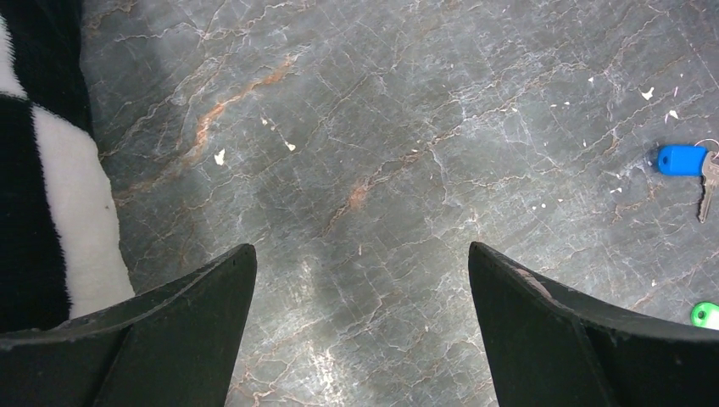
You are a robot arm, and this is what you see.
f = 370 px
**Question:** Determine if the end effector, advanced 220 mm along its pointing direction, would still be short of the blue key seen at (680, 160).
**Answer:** No.

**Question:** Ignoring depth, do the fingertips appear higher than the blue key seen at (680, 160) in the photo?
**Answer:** No.

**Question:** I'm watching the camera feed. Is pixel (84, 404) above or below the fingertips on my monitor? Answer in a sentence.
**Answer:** Pixel (84, 404) appears below the fingertips in the shot.

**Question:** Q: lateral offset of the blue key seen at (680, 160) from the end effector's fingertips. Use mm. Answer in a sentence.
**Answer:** The lateral shift required before the jaws line up with the blue key seen at (680, 160) is 233 mm to the right.

